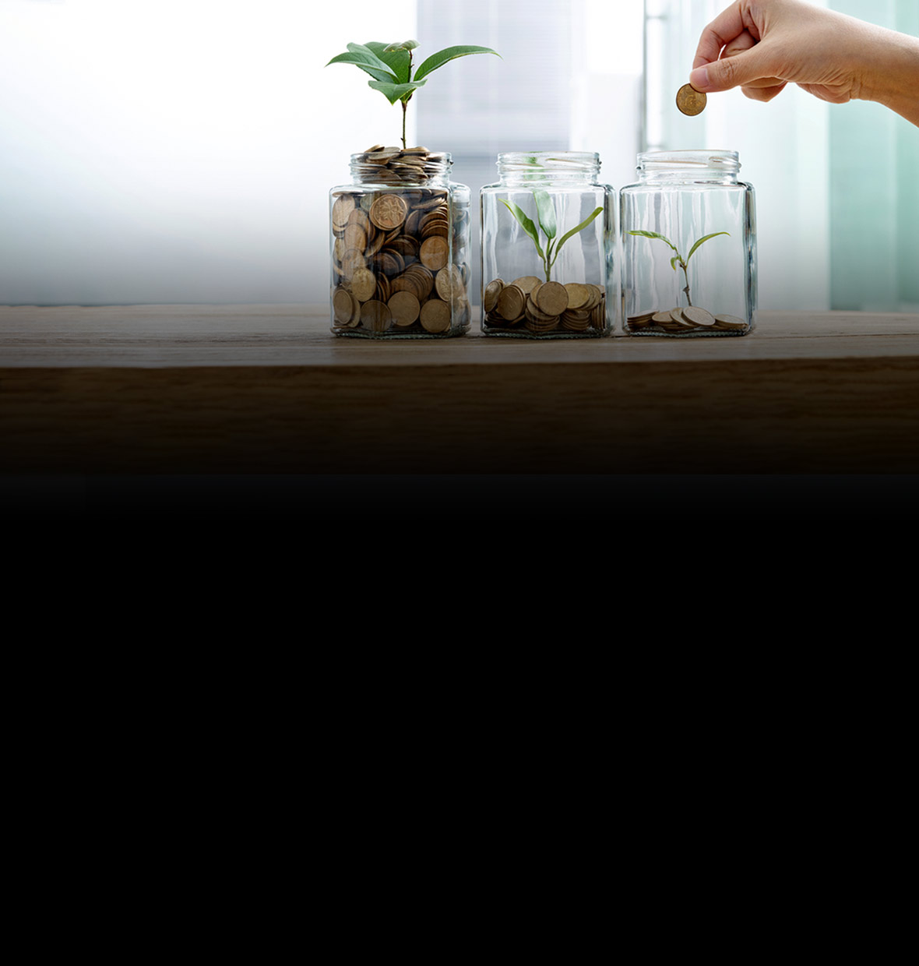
(1) How far apart, point to point, are the jar with coins at bottom at x=399, y=248 and the small sprout at x=399, y=68? Measure in inches.
Solution: 5.7
(2) How about the jar with coins at bottom at x=399, y=248, does it exceed 7 inches across? Yes or no?
Solution: No.
(3) How far is the small sprout at x=399, y=68 from where the picture was taken? Measure in inches.
Solution: 40.1
(4) how long is the thing, the small sprout at x=399, y=68
Measure in inches.
Solution: 4.6
